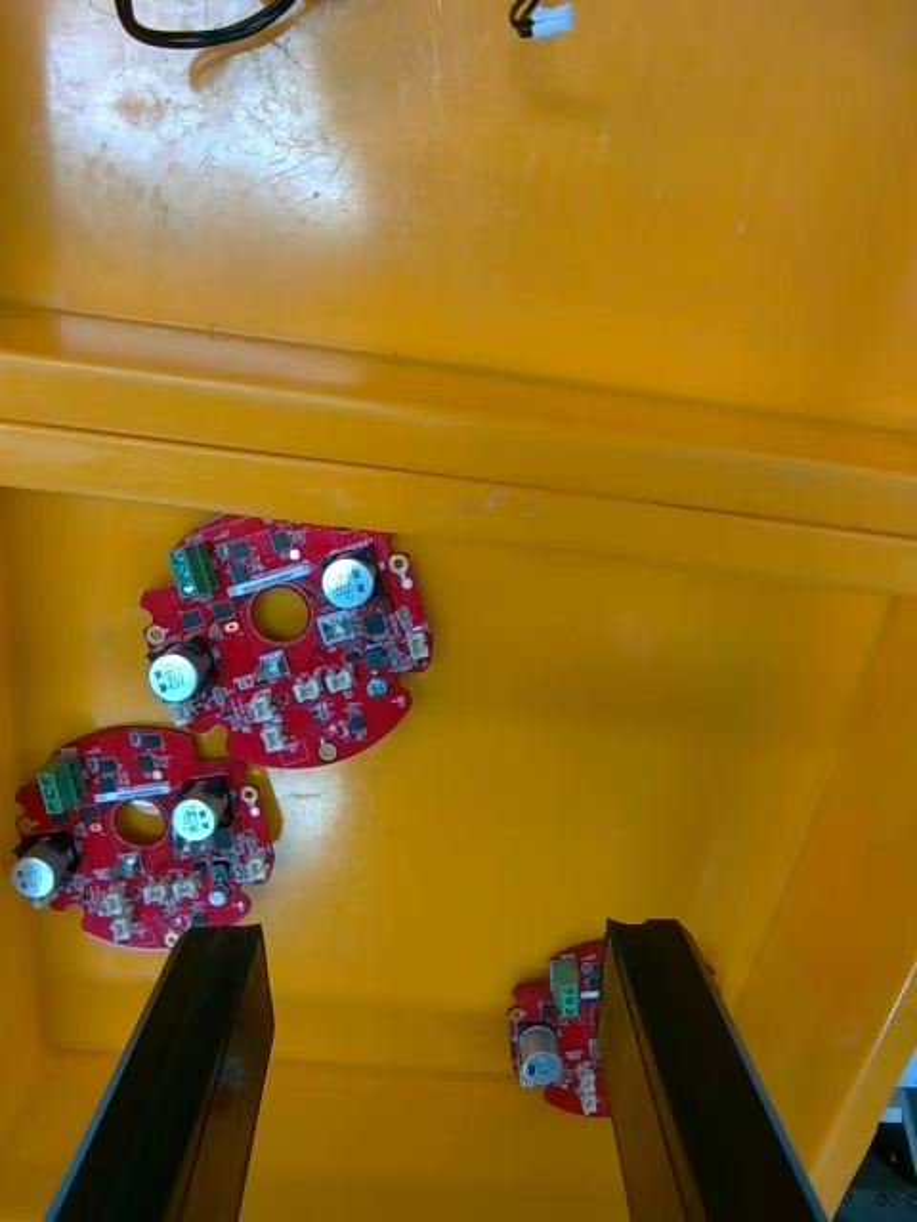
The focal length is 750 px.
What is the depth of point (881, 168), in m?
0.212
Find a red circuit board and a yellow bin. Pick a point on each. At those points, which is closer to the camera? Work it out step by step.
Red circuit board: pixel (115, 888), depth ≈ 27.8 cm
Yellow bin: pixel (635, 375), depth ≈ 23.1 cm
Depths: 23.1 < 27.8
Closer to the camera: yellow bin
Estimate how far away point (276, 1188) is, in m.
0.290
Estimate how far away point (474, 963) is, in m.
0.315
